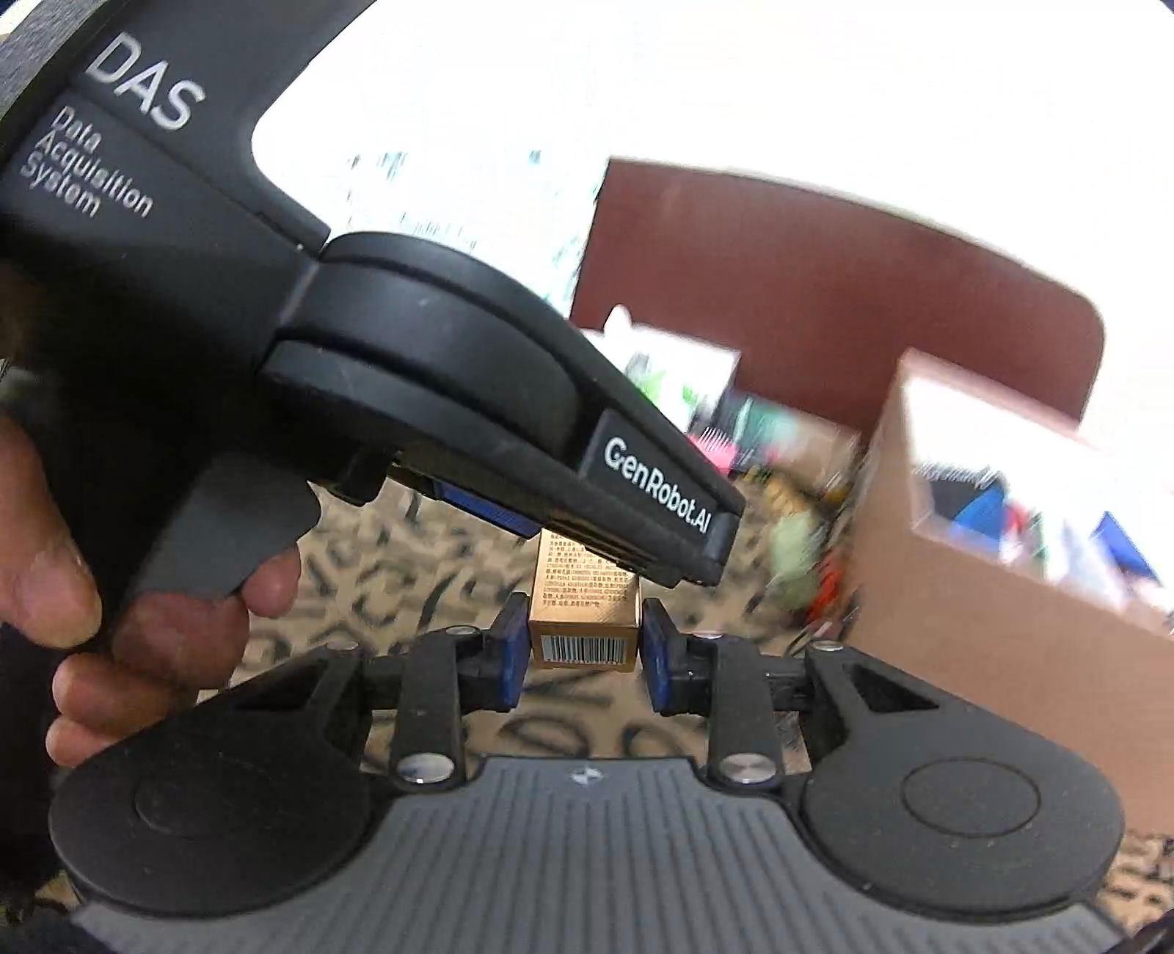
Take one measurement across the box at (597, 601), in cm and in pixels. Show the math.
Real span: about 2.5 cm
Opposite edges: (532, 598), (640, 604)
Span in the image = sqrt((640 - 532)^2 + (604 - 598)^2) = 108 px
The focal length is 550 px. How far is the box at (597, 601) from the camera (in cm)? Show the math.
Distance from the camera = focal length * real span / span in the image = 550 * 2.5 / 108 = 12.7 cm
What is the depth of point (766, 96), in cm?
38.6
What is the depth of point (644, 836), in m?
0.047
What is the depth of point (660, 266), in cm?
47.7
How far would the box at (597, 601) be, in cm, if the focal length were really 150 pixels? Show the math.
Distance from the camera = focal length * real span / span in the image = 150 * 2.5 / 108 = 3.5 cm
